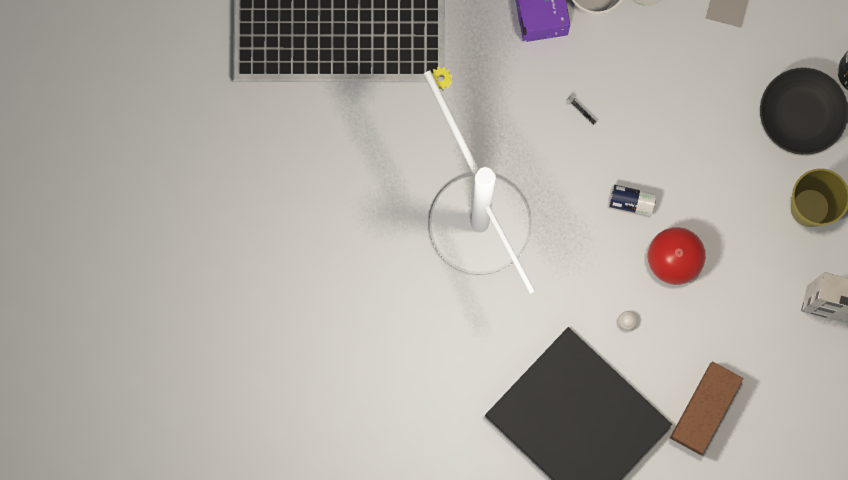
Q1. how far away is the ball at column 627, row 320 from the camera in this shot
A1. 3.64 meters

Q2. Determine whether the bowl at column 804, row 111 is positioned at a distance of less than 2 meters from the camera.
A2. nope

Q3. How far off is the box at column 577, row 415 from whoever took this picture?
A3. 3.62 meters

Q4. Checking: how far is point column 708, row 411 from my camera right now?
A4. 3.61 meters

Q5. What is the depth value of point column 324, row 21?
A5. 3.71 meters

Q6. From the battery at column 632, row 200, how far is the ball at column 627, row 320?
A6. 0.17 meters

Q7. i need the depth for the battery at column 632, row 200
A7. 3.65 meters

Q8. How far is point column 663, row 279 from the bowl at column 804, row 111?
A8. 0.32 meters

